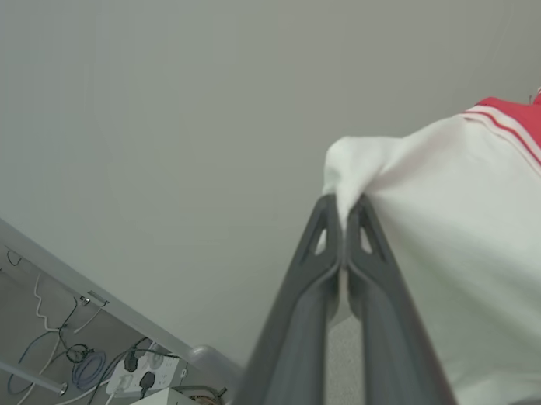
> Give the depth of the power strip seen at (130, 381) relative to the camera.
1076 millimetres
> The pale wall seen at (141, 31) — depth?
411 millimetres
> Estimate how far from the lens the surface at (399, 84) is.
497 millimetres
> Which is nearer in depth, the surface at (122, 138) or the surface at (16, 285)?
the surface at (122, 138)
> Tell me which of the surface at (444, 40) and the surface at (40, 368) is more distant from the lens.
the surface at (40, 368)
> Taking depth into account, what's the distance between the pale wall seen at (141, 31) and the surface at (190, 113)?
102 millimetres
